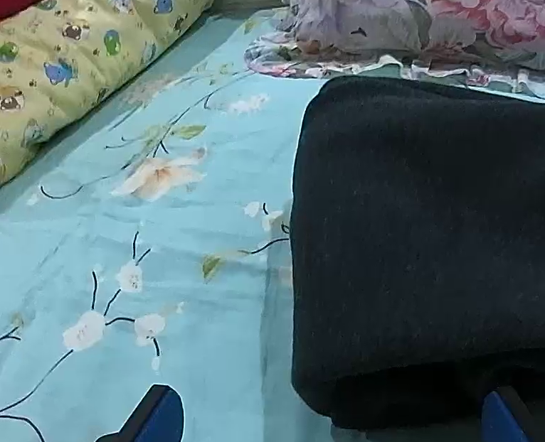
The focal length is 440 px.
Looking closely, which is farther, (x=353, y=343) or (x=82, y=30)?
(x=82, y=30)

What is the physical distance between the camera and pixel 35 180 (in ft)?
1.156

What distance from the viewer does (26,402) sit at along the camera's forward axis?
17.9 cm

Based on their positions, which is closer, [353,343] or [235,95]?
[353,343]

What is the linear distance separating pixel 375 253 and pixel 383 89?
0.099 meters

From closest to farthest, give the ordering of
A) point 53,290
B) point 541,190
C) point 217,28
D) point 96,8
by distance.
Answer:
point 541,190
point 53,290
point 96,8
point 217,28

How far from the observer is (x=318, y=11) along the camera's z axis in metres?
0.431

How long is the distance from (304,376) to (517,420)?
6.6 cm

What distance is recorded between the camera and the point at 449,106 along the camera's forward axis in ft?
0.602

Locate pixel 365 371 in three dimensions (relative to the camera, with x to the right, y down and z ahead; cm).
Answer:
(2.7, 4.5, 12.3)

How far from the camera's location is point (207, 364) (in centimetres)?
19.1

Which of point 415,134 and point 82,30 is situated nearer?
point 415,134

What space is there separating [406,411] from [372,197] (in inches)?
3.22

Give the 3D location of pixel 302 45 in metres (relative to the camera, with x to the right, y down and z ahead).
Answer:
(0.028, -0.192, 0.453)

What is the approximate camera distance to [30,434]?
16.5 centimetres

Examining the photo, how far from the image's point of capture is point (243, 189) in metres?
0.295

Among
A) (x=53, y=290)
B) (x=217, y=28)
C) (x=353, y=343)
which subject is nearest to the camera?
(x=353, y=343)

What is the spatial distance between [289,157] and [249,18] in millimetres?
325

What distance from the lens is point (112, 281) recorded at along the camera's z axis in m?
0.239

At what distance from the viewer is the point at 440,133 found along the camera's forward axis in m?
0.179

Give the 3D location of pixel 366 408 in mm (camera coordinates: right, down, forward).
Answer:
(32, 66, 142)

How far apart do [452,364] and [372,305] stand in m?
0.033

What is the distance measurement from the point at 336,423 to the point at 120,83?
445 mm
